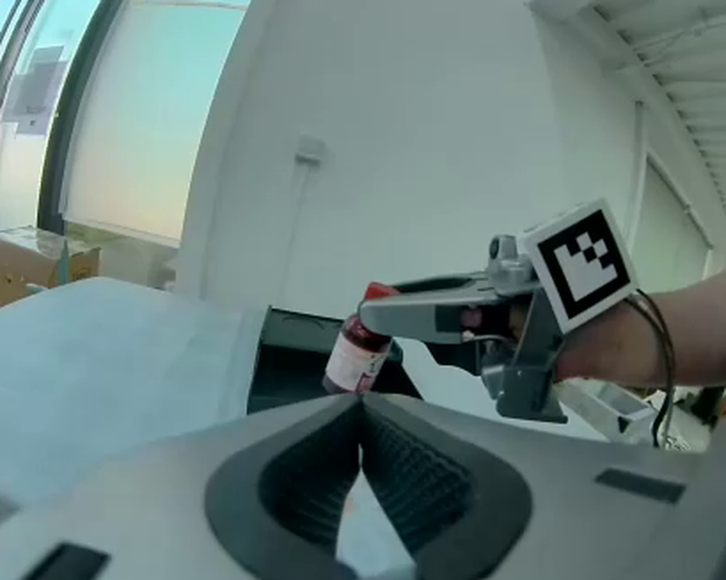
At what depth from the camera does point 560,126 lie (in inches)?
39.69

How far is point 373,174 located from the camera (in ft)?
2.965

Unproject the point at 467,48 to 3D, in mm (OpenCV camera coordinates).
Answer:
(446, -1001, 825)

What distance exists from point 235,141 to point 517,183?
1.151 meters

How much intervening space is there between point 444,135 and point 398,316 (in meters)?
0.990

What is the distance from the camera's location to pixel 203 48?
2.892ft

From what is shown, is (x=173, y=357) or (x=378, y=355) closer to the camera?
(x=378, y=355)

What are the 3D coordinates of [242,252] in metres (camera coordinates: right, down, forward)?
(-0.425, -0.127, 0.888)

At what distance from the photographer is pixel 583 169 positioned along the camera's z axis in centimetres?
110.3

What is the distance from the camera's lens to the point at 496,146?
0.966 meters

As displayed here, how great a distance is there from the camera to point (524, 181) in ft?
3.401

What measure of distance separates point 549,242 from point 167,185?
146.0 centimetres

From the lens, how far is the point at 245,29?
648 millimetres

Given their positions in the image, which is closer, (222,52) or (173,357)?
(173,357)

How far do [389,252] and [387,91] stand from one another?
0.610 m

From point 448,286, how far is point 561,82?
5.180ft

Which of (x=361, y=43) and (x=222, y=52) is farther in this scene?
(x=222, y=52)

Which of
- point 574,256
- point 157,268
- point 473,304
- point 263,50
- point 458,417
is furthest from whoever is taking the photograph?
point 157,268

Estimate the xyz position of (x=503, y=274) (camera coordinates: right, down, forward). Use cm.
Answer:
(10.1, -1.0, 18.1)

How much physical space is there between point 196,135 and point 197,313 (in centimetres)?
96.8

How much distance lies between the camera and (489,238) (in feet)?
3.500

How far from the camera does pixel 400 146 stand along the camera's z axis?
2.931 feet

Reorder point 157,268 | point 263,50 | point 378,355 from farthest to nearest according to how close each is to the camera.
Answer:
point 157,268
point 263,50
point 378,355
